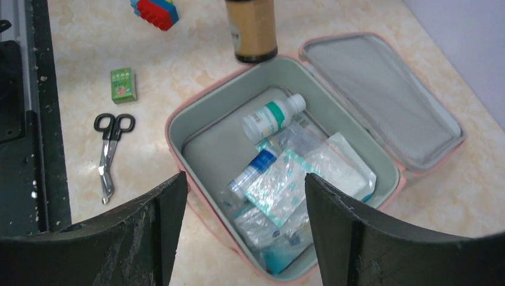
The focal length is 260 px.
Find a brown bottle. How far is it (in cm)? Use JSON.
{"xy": [251, 16], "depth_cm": 21.9}
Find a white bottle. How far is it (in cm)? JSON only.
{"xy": [265, 121], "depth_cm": 37.2}
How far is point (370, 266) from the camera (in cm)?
7.0
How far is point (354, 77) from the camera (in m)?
0.390
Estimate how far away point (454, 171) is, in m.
0.410
